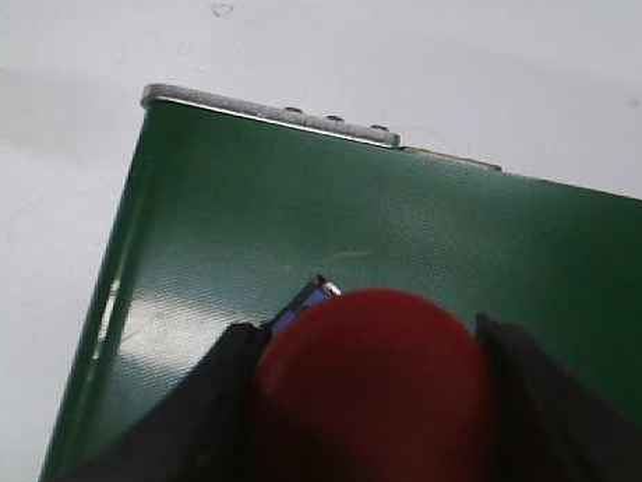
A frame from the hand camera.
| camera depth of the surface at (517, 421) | 10.1 cm |
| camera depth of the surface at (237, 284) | 20.1 cm |
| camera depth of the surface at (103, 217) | 27.5 cm |
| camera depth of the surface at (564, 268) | 20.3 cm |
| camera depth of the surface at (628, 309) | 20.1 cm |
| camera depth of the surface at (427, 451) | 10.2 cm |
